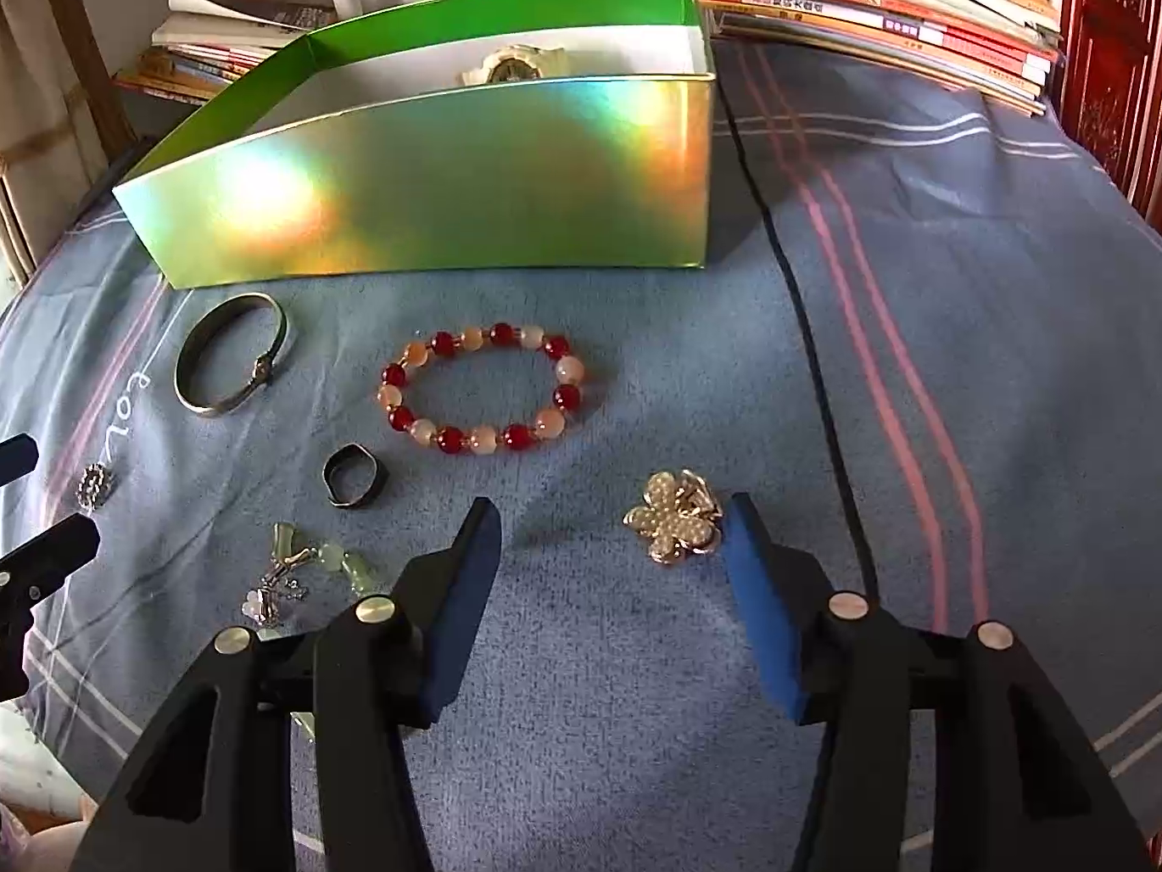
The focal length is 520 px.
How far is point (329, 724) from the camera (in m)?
0.048
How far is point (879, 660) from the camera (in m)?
0.061
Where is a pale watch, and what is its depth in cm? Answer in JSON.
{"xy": [513, 66], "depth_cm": 25.3}
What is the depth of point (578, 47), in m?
0.287
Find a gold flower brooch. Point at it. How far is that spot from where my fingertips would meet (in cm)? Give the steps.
Where the fingertips would meet: pixel (618, 519), depth ≈ 12.9 cm
Gold flower brooch: pixel (676, 516), depth ≈ 12.5 cm
Ahead = object depth - fingertip depth = 12.5 - 12.9 = -0.4 cm
Right of the fingertips ≈ 1.4 cm
Down from the fingertips ≈ -0.2 cm
Straight-line distance = sqrt(ahead^2 + right^2 + down^2) = sqrt((-0.4)^2 + 1.4^2 + (-0.2)^2) = 1.5 cm
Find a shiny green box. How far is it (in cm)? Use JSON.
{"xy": [454, 198], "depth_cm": 16.4}
